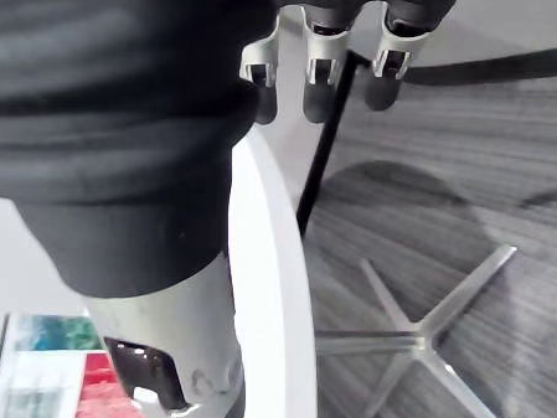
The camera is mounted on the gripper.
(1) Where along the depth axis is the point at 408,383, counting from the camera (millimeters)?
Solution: Depth: 748 mm.
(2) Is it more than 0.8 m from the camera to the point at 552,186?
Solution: No
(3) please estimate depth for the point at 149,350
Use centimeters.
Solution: Close to 7.0 cm.
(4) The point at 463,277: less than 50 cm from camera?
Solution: No
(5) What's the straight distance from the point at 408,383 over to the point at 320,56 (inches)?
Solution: ~29.9 in
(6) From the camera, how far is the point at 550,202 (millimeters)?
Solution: It's 610 mm away.
